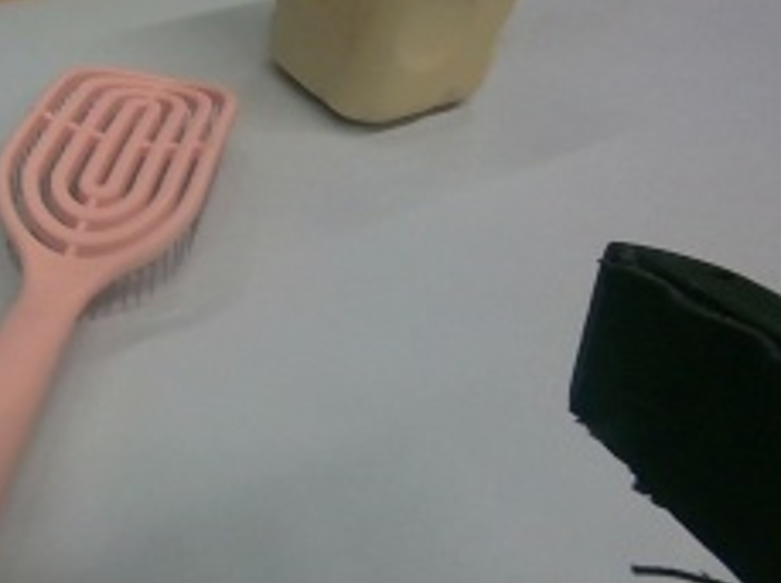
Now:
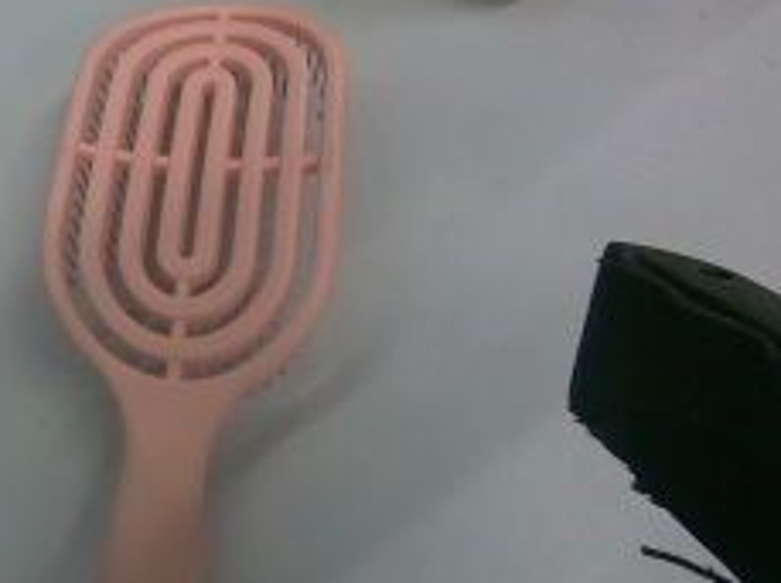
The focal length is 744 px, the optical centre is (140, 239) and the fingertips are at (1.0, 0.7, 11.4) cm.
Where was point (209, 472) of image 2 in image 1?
[76, 326]
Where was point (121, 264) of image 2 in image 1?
[52, 184]
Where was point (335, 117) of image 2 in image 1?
[222, 127]
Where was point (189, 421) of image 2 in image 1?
[72, 281]
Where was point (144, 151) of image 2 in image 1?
[88, 127]
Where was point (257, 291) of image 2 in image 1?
[140, 211]
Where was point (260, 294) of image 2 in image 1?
[142, 213]
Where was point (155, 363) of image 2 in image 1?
[60, 244]
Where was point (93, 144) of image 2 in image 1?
[53, 115]
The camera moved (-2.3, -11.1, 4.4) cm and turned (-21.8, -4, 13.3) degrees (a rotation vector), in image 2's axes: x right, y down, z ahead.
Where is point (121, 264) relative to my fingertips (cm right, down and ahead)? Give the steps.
In image 1: (52, 184)
Lens distortion: small
Without the rotation = (52, 184) rotated by (21.8, 4, -13.3) degrees = (52, -101)
Parallax in y = -101 - 264 = -365 px
Pixels from centre = -101 - 239 = -340 px
Depth = (focal length * move down - pixels from centre * move ahead) / parallax = (744 * (-11.1) - (-340) * 4.4) / (-365) = (-8258.4 - (-1496)) / (-365) = -6762.4 / (-365) = 18.5 cm
Right of the camera = (x - centre x) * depth / focal length = (121 - 140) * 18.5 / 744 = -0.5 cm
Down from the camera = (y - centre y) * depth / focal length = (264 - 239) * 18.5 / 744 = 0.6 cm
Offset = (right, down, depth) - fingertips = (-0.5, 0.6, 18.5) - (1.0, 0.7, 11.4) = (-1.5, -0.1, 7.1) cm
Is that point where the fingertips would close? no
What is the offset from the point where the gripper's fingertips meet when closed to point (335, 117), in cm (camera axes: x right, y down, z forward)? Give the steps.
In image 1: (222, 127)
Lens distortion: small
Without the rotation = (222, 127) rotated by (21.8, 4, -13.3) degrees = (222, -224)
Parallax in y = -224 - 117 = -341 px
Pixels from centre = -224 - 239 = -463 px
Depth = (focal length * move down - pixels from centre * move ahead) / parallax = (744 * (-11.1) - (-463) * 4.4) / (-341) = (-8258.4 - (-2037.2)) / (-341) = -6221.2 / (-341) = 18.2 cm
Right of the camera = (x - centre x) * depth / focal length = (335 - 140) * 18.2 / 744 = 4.8 cm
Down from the camera = (y - centre y) * depth / focal length = (117 - 239) * 18.2 / 744 = -3.0 cm
Offset = (right, down, depth) - fingertips = (4.8, -3.0, 18.2) - (1.0, 0.7, 11.4) = (3.8, -3.7, 6.8) cm
Is that point where the fingertips would close? no
